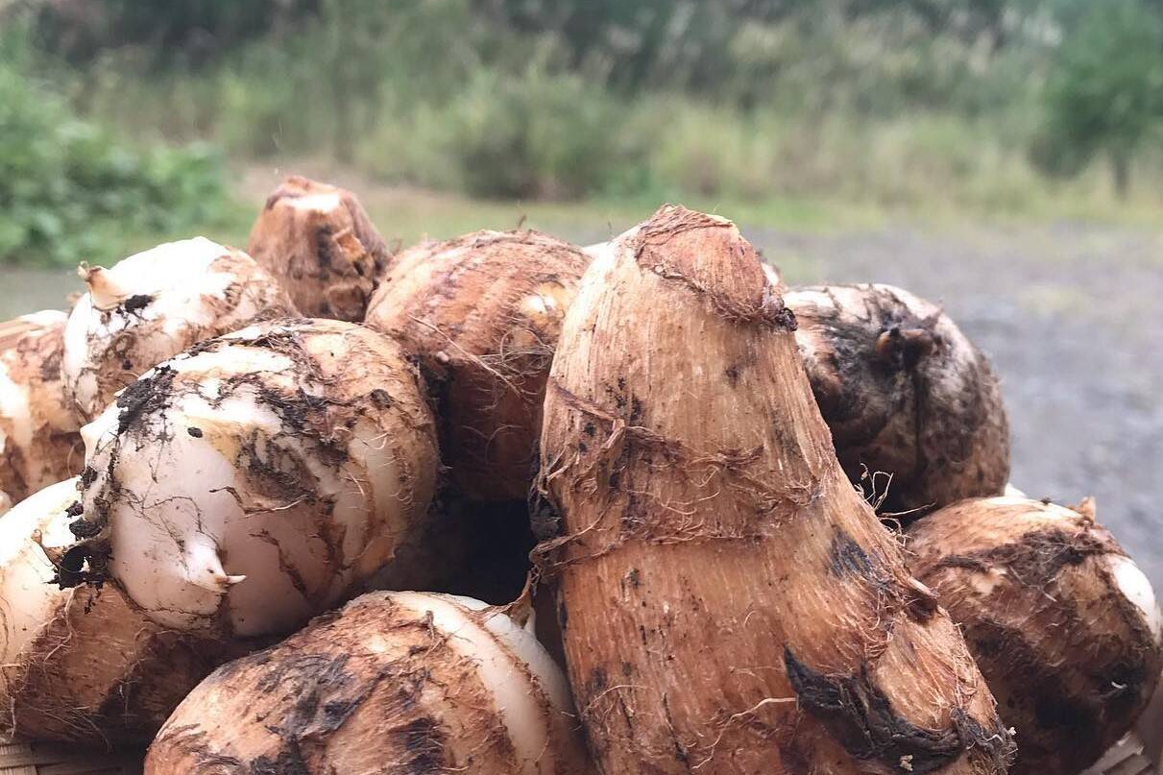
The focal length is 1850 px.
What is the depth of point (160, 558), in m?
0.295
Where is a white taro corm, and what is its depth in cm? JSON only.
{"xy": [257, 477], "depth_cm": 29.8}
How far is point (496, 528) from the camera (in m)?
0.369
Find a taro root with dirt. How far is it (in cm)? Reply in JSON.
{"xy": [748, 620], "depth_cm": 29.2}
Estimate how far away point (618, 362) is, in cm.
30.0
